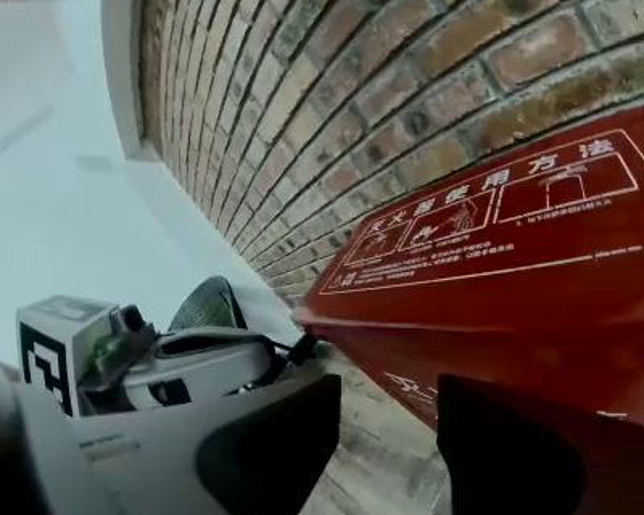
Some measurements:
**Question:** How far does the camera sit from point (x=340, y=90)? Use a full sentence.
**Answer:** Measured from the camera, point (x=340, y=90) is 0.333 meters away.

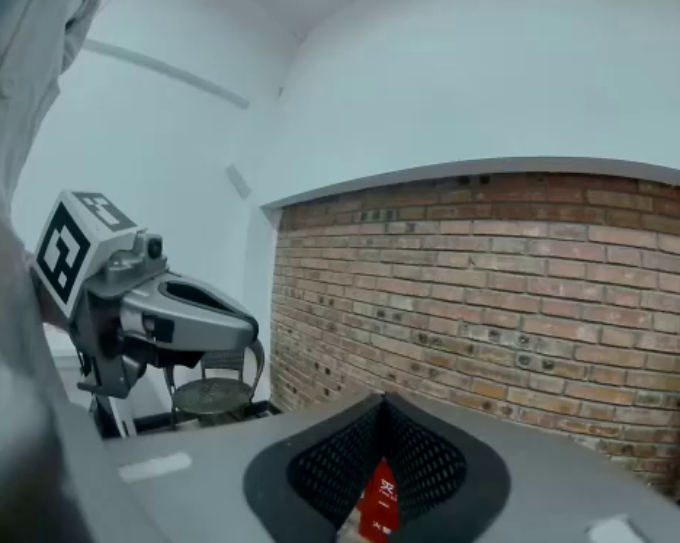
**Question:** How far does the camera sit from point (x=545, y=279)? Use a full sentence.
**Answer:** Measured from the camera, point (x=545, y=279) is 0.469 meters away.

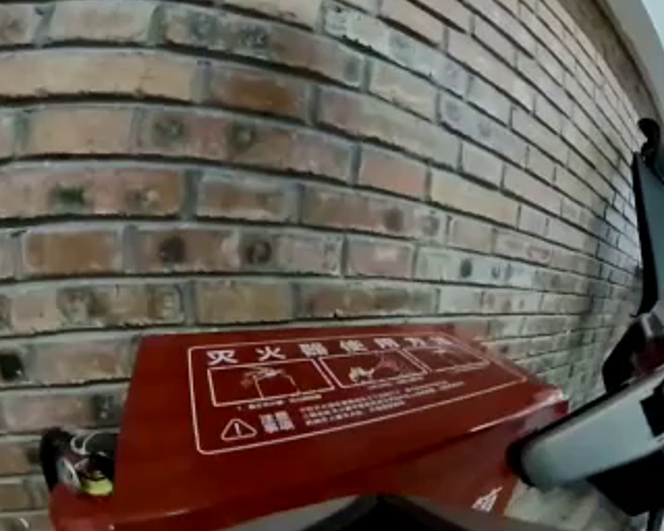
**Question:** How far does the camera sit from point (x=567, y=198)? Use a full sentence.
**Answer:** Measured from the camera, point (x=567, y=198) is 0.647 meters away.

